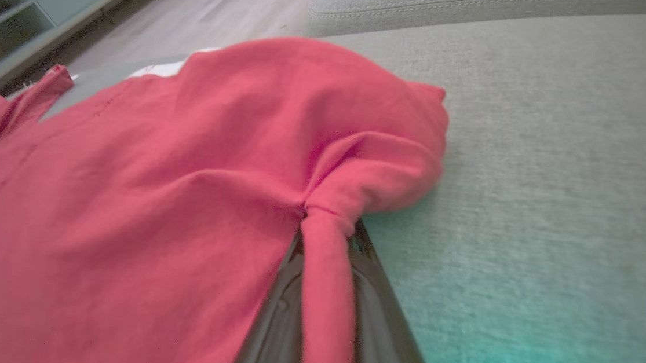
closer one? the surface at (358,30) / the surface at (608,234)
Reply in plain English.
In this photo, of the surface at (358,30) and the surface at (608,234), the one closer to the camera is the surface at (608,234).
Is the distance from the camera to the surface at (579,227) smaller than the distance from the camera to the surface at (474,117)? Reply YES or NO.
YES.
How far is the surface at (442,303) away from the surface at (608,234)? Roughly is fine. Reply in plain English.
The distance from the surface at (442,303) to the surface at (608,234) is 2 in.
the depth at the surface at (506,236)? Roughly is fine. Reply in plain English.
The surface at (506,236) has a depth from the camera of 4 in.
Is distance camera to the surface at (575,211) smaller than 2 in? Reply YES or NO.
NO.
